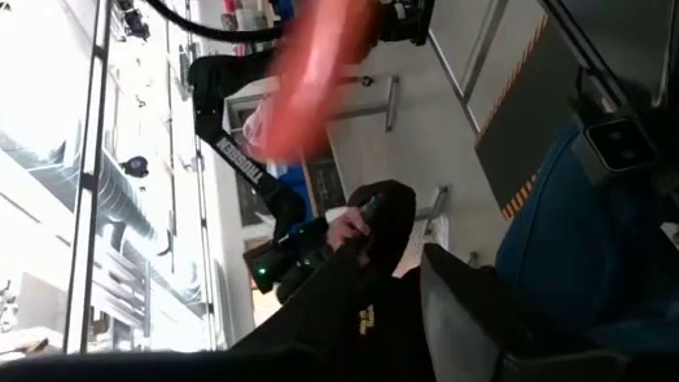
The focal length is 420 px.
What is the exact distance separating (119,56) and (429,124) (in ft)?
9.520

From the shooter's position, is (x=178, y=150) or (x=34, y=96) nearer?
(x=34, y=96)

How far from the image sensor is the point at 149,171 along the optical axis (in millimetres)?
3851

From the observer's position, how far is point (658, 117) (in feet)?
1.003

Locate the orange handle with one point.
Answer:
(311, 56)

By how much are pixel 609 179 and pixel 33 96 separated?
333.2cm

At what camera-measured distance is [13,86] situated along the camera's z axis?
265.0cm

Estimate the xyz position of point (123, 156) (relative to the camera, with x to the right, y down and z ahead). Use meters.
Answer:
(-1.882, -0.305, 3.709)

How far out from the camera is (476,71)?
2.146m

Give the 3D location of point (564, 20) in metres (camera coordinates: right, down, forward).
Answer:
(0.213, -0.162, 0.388)

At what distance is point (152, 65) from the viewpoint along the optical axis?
4.083 meters

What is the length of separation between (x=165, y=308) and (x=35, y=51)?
6.998 ft

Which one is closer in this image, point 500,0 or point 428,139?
point 500,0

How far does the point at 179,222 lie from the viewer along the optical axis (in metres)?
3.890

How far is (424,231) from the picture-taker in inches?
128.72

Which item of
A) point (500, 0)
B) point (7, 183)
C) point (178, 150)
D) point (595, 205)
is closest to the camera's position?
point (595, 205)

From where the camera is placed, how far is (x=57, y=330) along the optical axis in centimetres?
250.5

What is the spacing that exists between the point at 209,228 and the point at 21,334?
1802 mm
